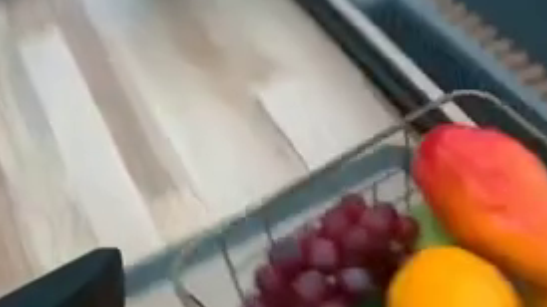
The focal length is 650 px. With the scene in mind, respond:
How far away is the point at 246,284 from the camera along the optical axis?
488 millimetres

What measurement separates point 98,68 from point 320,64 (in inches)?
8.79

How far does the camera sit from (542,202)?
367mm

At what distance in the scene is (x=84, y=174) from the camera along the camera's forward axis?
0.564 metres

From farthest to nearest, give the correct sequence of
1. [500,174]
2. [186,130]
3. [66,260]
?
[186,130]
[66,260]
[500,174]

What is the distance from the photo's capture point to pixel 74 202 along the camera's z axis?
0.545 m

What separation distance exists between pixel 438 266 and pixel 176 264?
23.1 centimetres

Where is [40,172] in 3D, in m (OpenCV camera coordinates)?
(-0.205, 0.017, 0.567)

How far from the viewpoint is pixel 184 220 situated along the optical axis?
529 millimetres

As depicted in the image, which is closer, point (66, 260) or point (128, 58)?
point (66, 260)

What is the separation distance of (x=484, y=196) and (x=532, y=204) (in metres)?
0.027

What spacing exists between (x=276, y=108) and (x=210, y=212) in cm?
13.0

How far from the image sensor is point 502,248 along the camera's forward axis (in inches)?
13.93

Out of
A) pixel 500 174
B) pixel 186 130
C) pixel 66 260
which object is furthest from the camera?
pixel 186 130

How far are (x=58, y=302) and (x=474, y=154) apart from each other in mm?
344

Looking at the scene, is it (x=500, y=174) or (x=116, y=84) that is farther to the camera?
(x=116, y=84)

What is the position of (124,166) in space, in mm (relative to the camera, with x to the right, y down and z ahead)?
(-131, 12, 569)

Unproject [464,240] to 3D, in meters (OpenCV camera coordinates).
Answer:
(0.109, 0.050, 0.367)

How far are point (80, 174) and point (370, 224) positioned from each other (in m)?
0.291

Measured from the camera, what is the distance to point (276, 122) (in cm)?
59.7

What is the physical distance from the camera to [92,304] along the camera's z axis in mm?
87

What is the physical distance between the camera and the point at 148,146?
0.583 meters

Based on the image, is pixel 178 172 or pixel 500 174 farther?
pixel 178 172
